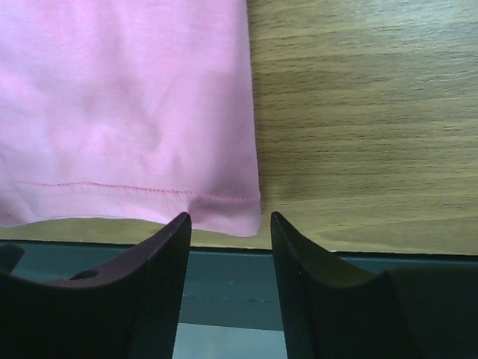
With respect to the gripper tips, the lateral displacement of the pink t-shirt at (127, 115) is 0.04 metres left.
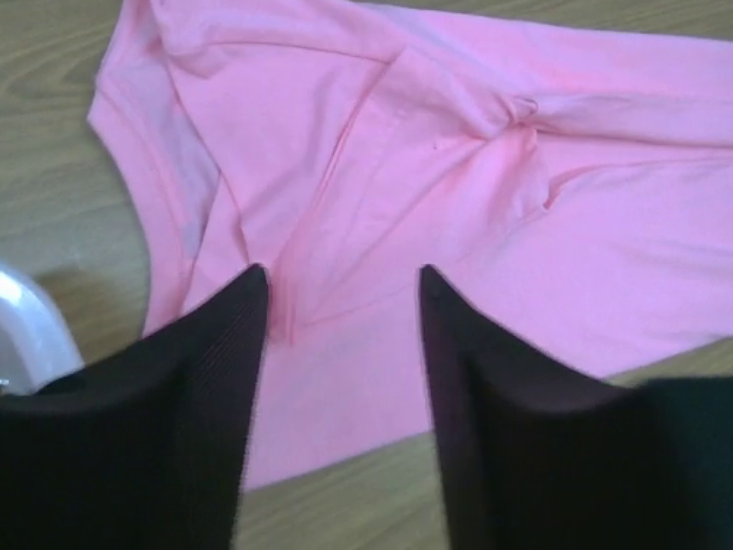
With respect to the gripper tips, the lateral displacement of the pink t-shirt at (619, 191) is 0.17 metres right.
